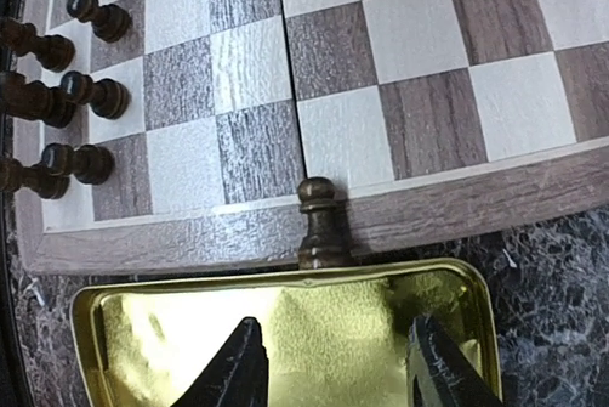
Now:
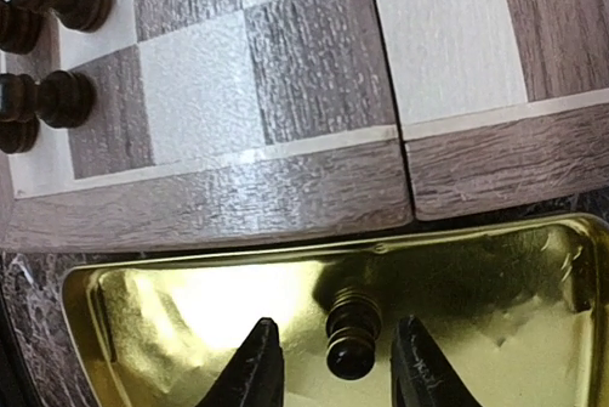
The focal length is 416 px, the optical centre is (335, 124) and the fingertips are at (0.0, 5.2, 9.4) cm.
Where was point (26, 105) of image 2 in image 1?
[67, 165]
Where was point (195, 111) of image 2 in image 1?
[182, 179]
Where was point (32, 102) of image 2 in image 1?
[72, 164]
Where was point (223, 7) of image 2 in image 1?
[203, 113]
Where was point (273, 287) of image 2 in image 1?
[231, 309]
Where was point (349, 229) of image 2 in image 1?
[277, 261]
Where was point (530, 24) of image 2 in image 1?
[398, 128]
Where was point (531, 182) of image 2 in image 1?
[398, 234]
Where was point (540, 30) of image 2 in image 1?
[405, 132]
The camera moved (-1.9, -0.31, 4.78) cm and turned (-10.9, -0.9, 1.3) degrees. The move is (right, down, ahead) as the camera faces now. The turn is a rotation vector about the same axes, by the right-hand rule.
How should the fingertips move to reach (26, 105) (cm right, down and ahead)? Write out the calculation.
Same point in image 1: (67, 165)
Lens distortion: significant, but it mostly cancels in the depth
Corrected for the turn = (67, 165) rotated by (10.9, 0.9, -1.3) degrees = (77, 92)
Parallax in x = 77 - 26 = 51 px
Pixels from centre = 77 - 335 = -258 px
Depth = (focal length * move right - pixels from centre * move ahead) / parallax = (416 * (-1.9) - (-258) * 4.78) / 51 = (-790.4 - (-1233.24)) / 51 = 442.84 / 51 = 8.7 cm
Right of the camera ≈ -8.0 cm
Down from the camera ≈ -0.5 cm
From the fingertips = (right, down, depth) - fingertips = (-8.0, -0.5, 8.7) - (0.0, 5.2, 9.4) = (-8.0, -5.7, -0.7) cm
Between the fingers? no
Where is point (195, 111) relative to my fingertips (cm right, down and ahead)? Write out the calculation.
Same point in image 1: (182, 179)
Lens distortion: small
Corrected for the turn = (182, 179) rotated by (10.9, 0.9, -1.3) degrees = (191, 103)
Parallax in y = 103 - 111 = -8 px, too small to triangulate
Depth by eye ≈ 9.2 cm
Right of the camera = (x - centre x) * depth / focal length = (195 - 335) * 9.2 / 416 = -3.1 cm
Down from the camera = (y - centre y) * depth / focal length = (111 - 124) * 9.2 / 416 = -0.3 cm
From the fingertips = (right, down, depth) - fingertips = (-3.1, -0.3, 9.2) - (0.0, 5.2, 9.4) = (-3.1, -5.5, -0.2) cm
Between the fingers? no
